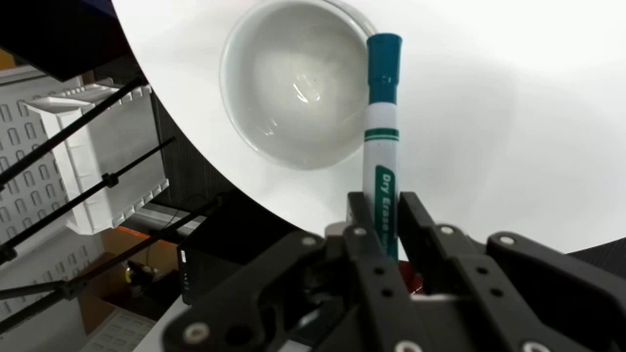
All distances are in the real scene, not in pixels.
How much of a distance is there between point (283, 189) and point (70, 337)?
66.51 inches

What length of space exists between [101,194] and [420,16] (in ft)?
3.973

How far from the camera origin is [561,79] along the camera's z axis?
28.1cm

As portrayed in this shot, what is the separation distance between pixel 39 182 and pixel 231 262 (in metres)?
0.847

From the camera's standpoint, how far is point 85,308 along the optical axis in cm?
158.0

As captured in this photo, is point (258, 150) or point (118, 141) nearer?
point (258, 150)

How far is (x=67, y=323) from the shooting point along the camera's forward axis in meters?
1.534

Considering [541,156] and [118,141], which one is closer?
[541,156]

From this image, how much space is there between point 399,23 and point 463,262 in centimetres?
24.8

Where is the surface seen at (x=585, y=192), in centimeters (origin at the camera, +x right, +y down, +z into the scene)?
(23.4, 1.3, 31.2)

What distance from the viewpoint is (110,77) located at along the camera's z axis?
4.477 ft

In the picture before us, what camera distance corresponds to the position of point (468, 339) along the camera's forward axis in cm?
8.2

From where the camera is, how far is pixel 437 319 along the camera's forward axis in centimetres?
8.8

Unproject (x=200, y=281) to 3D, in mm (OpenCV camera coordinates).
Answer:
(-313, 282, 971)

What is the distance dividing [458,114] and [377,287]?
0.863 ft

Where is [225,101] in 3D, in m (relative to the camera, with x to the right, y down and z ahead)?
(-0.068, -0.056, 0.267)

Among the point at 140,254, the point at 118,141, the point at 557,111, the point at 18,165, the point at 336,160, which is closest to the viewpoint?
the point at 336,160

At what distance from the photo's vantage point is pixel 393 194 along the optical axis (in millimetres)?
166

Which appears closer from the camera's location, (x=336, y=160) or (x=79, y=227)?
(x=336, y=160)

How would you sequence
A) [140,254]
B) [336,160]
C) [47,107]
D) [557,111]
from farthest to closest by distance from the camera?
[140,254]
[47,107]
[557,111]
[336,160]

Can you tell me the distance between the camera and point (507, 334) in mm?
73

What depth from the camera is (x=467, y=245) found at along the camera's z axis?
120 mm

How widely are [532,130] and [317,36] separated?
200 millimetres
